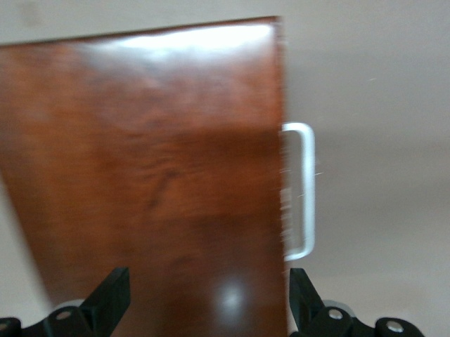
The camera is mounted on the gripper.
How far is it, along the gripper's heading, from the fingertips to the handle?
11.2 in.
What's the gripper-frame vertical offset between the gripper's line and the handle?
Just 4.1 in up.
lateral offset of the handle from the gripper fingers?
5.2 in right to line up with the handle.
